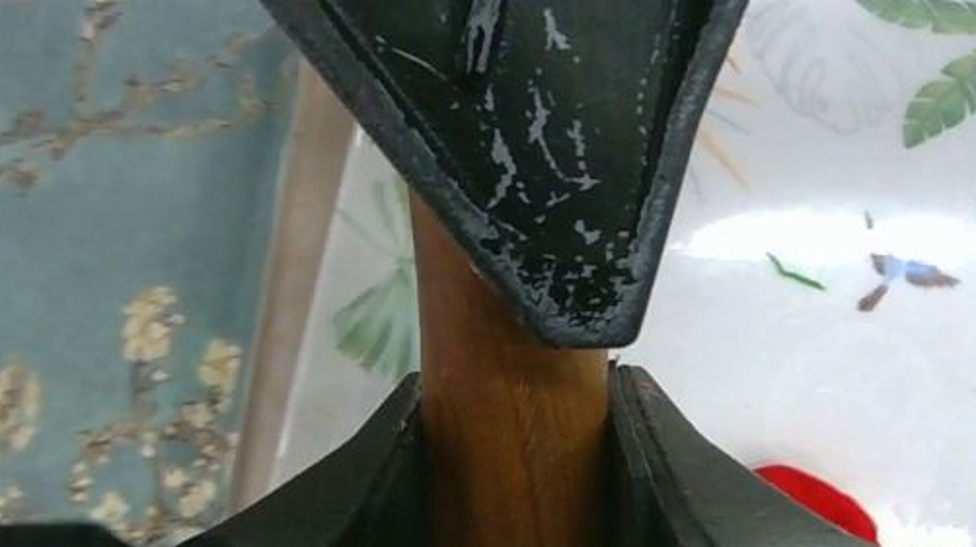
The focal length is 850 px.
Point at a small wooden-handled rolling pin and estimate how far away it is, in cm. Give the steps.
Location: (513, 388)
Opposite edges: (422, 417), (605, 409)
Size in the image = √((605 - 422)² + (417 - 409)²) = 183 px
Real size ≈ 2.5 cm
Distance = focal length × real size / size in the image = 850 × 2.5 / 183 = 11.6 cm
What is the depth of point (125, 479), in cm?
27.4
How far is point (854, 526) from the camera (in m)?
0.235
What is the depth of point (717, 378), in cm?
26.1
